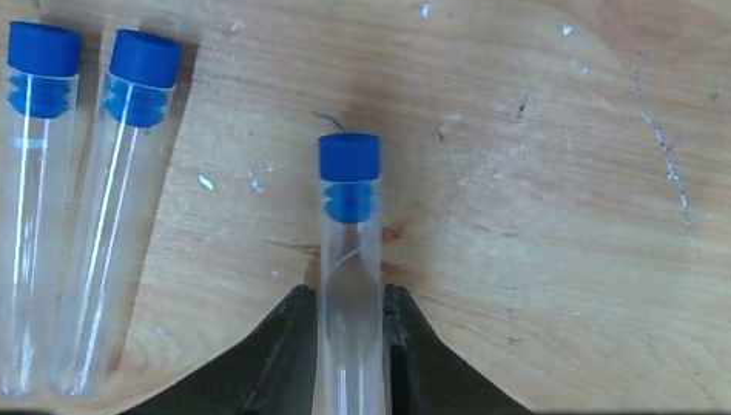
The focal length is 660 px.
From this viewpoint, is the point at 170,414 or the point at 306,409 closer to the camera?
the point at 170,414

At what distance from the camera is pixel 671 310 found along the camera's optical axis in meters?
0.153

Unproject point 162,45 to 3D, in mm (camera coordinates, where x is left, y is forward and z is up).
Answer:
(40, 131, 32)

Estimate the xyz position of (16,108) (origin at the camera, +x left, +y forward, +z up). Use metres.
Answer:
(0.071, 0.136, 0.020)

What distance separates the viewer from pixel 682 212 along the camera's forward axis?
146 mm

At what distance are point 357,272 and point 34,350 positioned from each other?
7.9 centimetres

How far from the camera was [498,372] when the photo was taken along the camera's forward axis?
0.157m

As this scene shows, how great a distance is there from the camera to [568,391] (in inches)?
6.23

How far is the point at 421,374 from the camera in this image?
93 millimetres

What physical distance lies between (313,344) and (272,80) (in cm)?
5.6

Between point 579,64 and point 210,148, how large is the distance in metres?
0.080

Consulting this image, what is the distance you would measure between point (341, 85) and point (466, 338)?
6.5 cm

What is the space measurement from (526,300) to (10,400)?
0.412 feet

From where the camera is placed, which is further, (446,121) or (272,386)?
(446,121)

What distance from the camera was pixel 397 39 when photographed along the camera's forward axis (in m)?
0.137

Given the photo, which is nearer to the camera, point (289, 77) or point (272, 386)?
point (272, 386)

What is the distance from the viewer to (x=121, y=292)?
0.498 ft

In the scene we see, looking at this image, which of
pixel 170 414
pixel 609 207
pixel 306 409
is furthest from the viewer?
pixel 609 207

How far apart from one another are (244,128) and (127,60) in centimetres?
2.7

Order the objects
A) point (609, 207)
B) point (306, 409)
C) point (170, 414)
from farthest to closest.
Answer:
point (609, 207), point (306, 409), point (170, 414)

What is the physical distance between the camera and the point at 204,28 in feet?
0.447

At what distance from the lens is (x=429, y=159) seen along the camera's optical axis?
0.471ft

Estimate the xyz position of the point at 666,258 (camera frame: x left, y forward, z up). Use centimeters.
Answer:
(-6.9, 14.9, -1.2)
